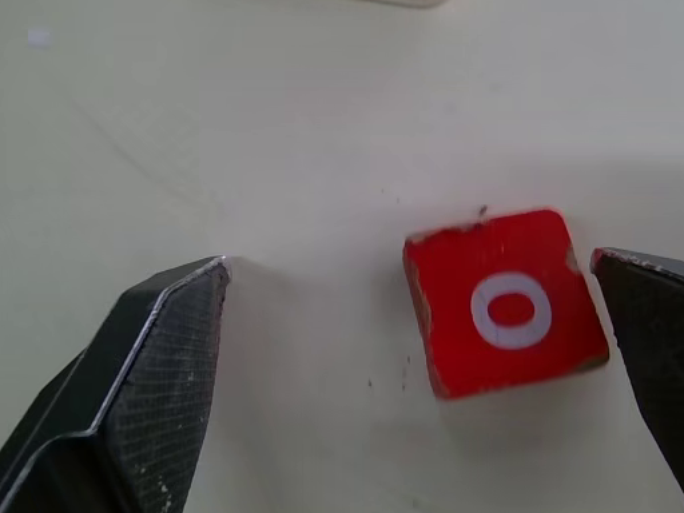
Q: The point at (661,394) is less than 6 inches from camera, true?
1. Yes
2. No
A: 1
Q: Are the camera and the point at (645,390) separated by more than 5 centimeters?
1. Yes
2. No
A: 1
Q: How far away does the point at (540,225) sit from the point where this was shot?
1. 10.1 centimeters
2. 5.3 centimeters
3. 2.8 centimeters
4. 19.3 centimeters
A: 1
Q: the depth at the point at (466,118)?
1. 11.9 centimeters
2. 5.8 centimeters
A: 1
